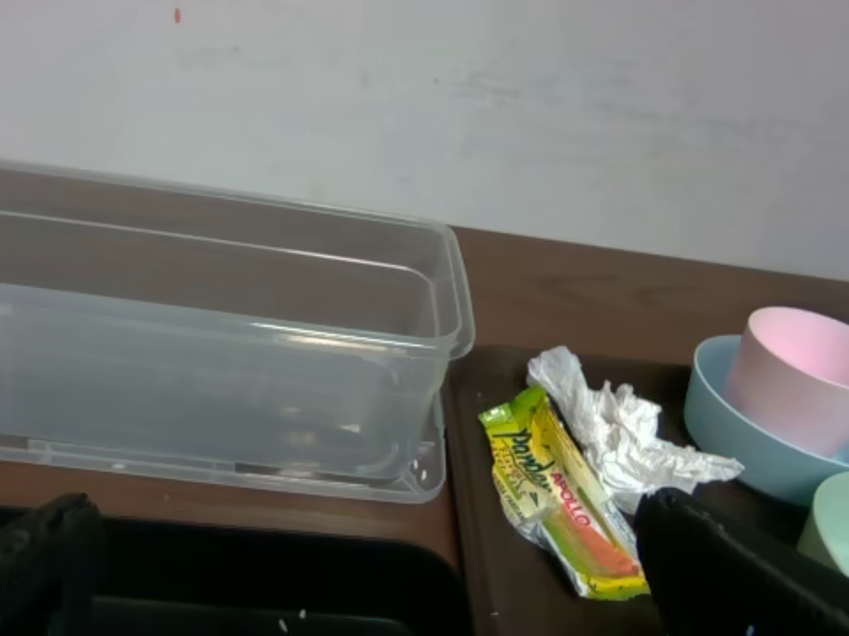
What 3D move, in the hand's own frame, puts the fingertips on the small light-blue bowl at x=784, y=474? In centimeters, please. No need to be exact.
You'd move 23 cm to the right, 14 cm down and 17 cm forward.
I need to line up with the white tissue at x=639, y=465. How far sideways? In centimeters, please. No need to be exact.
Estimate: 15 cm to the right.
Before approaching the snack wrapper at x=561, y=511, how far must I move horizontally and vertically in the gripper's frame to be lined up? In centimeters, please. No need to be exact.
The in-plane displacement from the gripper axis to the snack wrapper at x=561, y=511 amounts to 10 cm to the right and 15 cm down.
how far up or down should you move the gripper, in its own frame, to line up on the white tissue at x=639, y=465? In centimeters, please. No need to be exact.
The gripper's vertical error to the white tissue at x=639, y=465, expressed in its own frame, is 14 cm down.
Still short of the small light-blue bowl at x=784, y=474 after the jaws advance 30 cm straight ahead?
No.
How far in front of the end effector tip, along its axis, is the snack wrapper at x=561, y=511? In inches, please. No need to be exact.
Roughly 6 in ahead of the tips.
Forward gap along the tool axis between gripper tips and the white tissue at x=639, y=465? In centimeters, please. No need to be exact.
Roughly 18 cm.
